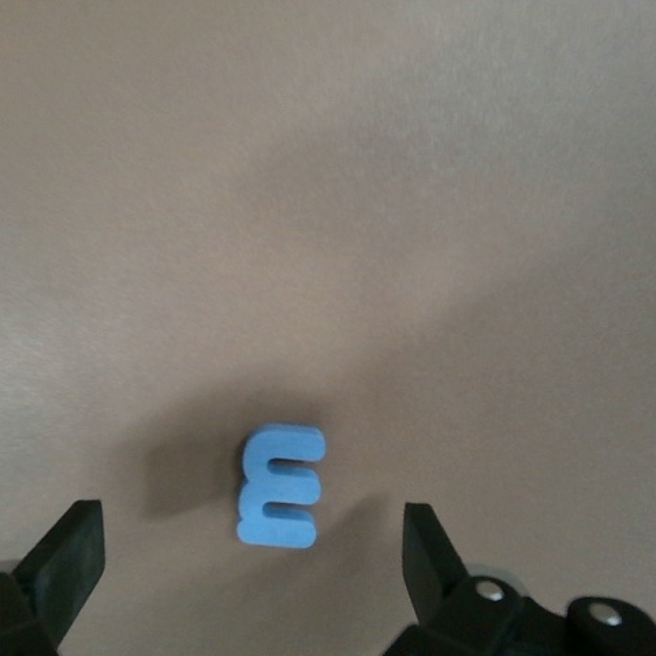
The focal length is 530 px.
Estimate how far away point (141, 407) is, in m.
0.163
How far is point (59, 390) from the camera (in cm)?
16.2
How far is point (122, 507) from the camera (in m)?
0.167
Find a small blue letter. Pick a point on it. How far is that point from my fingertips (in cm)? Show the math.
Where the fingertips would meet: at (252, 534), depth ≈ 16.4 cm
Small blue letter: at (271, 525), depth ≈ 16.1 cm
Ahead = object depth − fingertip depth = 16.1 − 16.4 = -0.3 cm
Right of the fingertips ≈ 0.6 cm
Down from the fingertips ≈ -0.4 cm
Total distance = √(ahead² + right² + down²) = √((-0.3)² + 0.6² + (-0.4)²) = 0.8 cm
